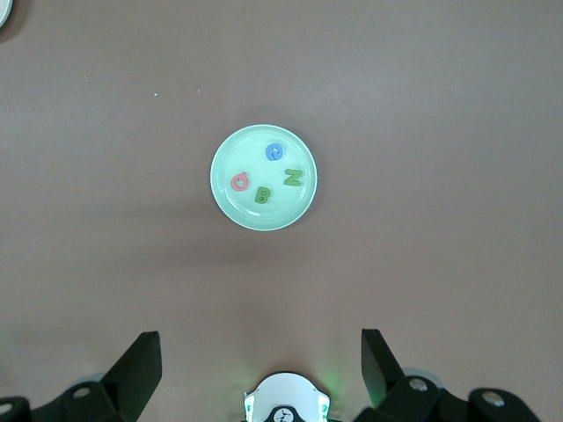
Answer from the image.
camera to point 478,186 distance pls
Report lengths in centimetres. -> 64.4 centimetres, roughly.
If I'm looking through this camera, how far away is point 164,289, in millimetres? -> Estimated at 714 millimetres.
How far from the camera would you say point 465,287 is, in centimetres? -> Depth: 68.8 centimetres.
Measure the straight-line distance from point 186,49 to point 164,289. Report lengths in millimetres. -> roughly 475 millimetres
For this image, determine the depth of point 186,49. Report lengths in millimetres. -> I'd say 613 millimetres.
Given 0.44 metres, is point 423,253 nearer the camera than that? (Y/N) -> N
